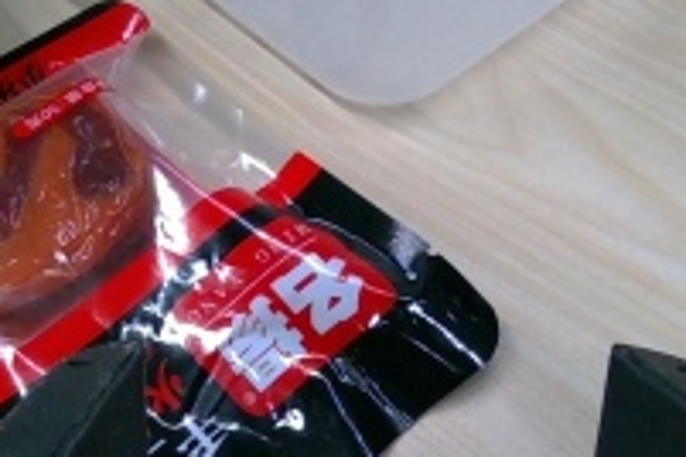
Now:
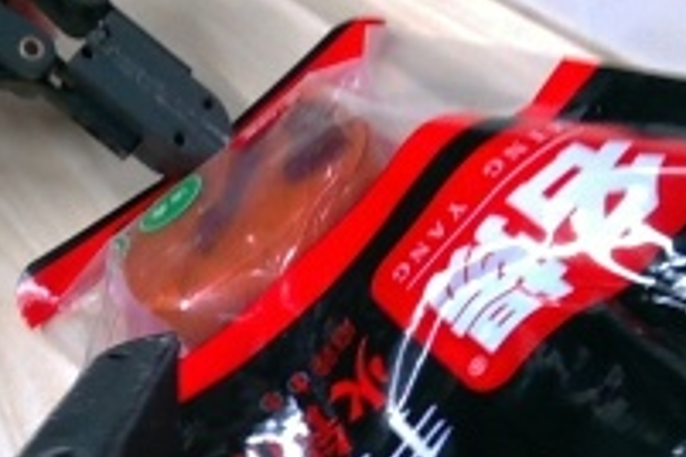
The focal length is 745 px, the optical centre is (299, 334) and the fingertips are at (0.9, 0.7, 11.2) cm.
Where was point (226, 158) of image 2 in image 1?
[3, 137]
